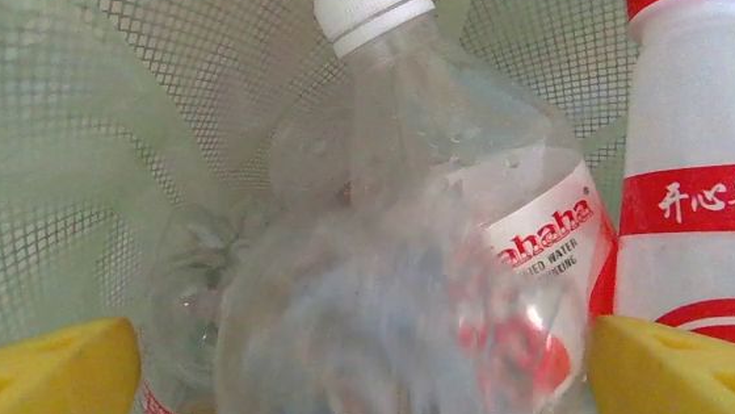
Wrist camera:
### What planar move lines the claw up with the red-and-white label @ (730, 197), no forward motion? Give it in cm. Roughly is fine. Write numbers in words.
eight centimetres right; two centimetres up

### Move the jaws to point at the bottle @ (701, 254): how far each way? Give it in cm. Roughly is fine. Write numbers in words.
seven centimetres right; one centimetre up

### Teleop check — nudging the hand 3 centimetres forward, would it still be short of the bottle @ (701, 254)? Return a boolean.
false

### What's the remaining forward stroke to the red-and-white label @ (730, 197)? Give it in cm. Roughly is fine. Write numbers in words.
two centimetres

